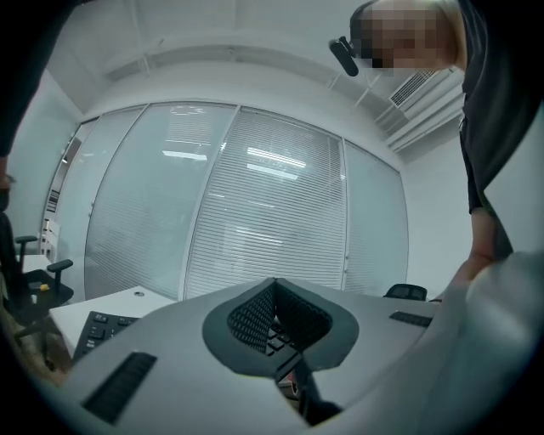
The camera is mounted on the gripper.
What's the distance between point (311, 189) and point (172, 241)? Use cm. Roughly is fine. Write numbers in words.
ninety-seven centimetres
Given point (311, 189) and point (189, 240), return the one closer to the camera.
point (189, 240)
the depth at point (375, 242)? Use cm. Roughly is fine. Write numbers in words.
ninety-two centimetres
